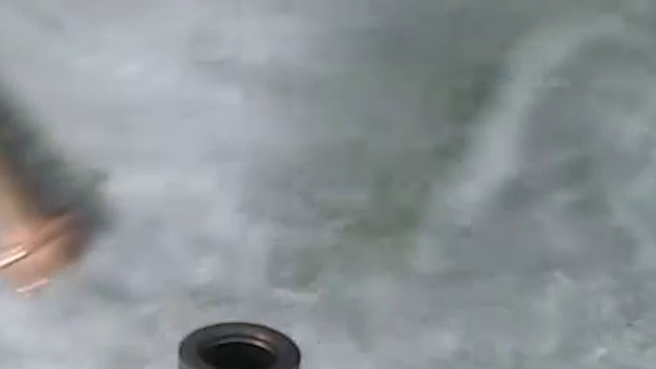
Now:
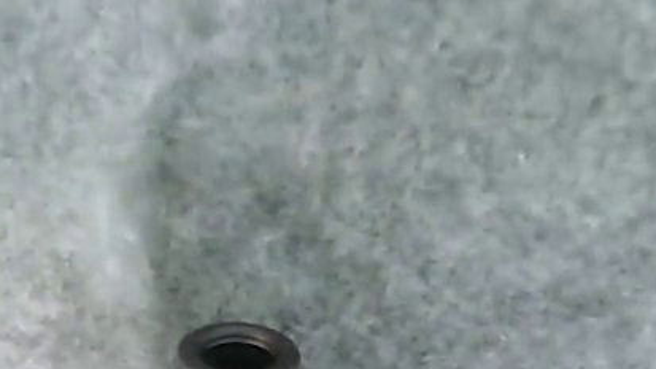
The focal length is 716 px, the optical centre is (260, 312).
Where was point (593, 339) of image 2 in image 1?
out of view
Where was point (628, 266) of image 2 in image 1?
out of view
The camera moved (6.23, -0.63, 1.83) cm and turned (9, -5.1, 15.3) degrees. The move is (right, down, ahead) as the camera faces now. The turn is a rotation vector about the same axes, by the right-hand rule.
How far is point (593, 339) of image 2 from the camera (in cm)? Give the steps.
Same point in image 1: out of view, so can't triangulate
Estimated depth ~ 12.6 cm
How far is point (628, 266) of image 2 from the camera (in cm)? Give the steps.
Same point in image 1: out of view, so can't triangulate
Estimated depth ~ 12.3 cm
